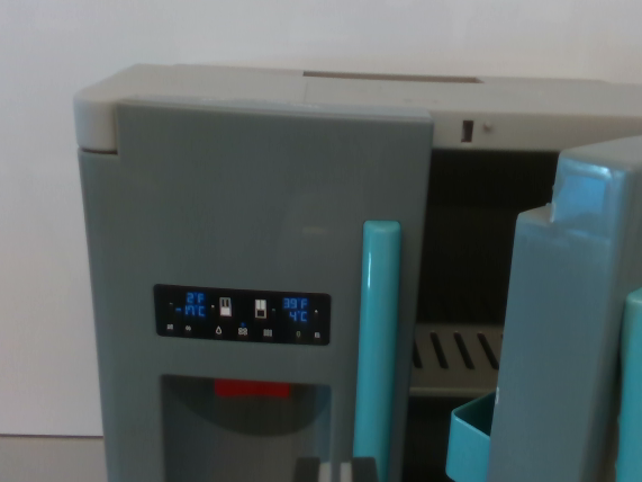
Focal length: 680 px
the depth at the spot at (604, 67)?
Looking through the camera, the spot at (604, 67) is about 53.3 cm away.
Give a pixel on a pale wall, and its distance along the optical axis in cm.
(26, 194), 55.6 cm
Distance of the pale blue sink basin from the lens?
I'd need a view that shows the pale blue sink basin, and this one doesn't.
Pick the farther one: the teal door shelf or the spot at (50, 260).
Of the teal door shelf and the spot at (50, 260), the one with the larger depth is the spot at (50, 260).
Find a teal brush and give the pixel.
I'd need a view that shows the teal brush, and this one doesn't.
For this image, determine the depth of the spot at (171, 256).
From where the picture was taken, the spot at (171, 256) is about 32.4 cm away.
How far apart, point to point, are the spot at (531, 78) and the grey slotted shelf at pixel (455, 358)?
The distance from the spot at (531, 78) to the grey slotted shelf at pixel (455, 358) is 22.6 cm.
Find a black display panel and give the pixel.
(242, 314)
